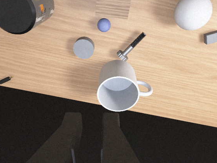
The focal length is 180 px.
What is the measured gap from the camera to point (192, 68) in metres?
0.434

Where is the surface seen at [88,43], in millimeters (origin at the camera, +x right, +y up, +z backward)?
(-43, 85, -383)

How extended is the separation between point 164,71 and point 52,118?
56.8 centimetres

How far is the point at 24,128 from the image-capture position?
0.718 meters

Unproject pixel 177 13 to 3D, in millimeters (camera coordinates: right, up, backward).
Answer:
(129, 128, -329)

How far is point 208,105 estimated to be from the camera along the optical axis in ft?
1.613

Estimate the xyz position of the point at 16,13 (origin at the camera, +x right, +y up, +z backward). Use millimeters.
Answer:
(-143, 105, -269)

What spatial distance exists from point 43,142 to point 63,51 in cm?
43.5

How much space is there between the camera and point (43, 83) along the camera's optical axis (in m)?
0.462

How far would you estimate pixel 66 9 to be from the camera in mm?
368

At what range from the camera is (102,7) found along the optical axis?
310 mm

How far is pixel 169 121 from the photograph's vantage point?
0.978m

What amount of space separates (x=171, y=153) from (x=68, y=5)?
738mm

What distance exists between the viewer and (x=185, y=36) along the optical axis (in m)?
0.394

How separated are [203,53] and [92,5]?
0.278 m

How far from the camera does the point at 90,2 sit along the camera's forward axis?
0.361 m

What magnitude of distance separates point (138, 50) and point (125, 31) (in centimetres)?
5.6

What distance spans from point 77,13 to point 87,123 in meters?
0.566
